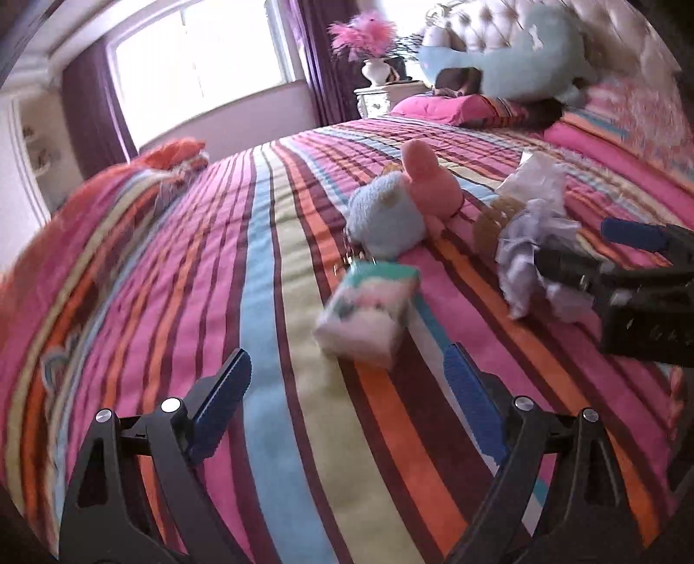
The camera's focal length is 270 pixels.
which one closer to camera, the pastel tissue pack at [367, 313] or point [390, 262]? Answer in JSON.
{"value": "pastel tissue pack at [367, 313]"}
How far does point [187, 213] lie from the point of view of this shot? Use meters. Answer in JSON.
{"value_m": 0.473}
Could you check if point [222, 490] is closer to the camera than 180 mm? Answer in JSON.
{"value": true}
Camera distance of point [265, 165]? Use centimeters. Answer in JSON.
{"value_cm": 62.4}
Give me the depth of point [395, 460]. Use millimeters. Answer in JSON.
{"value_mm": 112}
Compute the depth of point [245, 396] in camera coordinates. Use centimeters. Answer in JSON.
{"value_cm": 15.2}
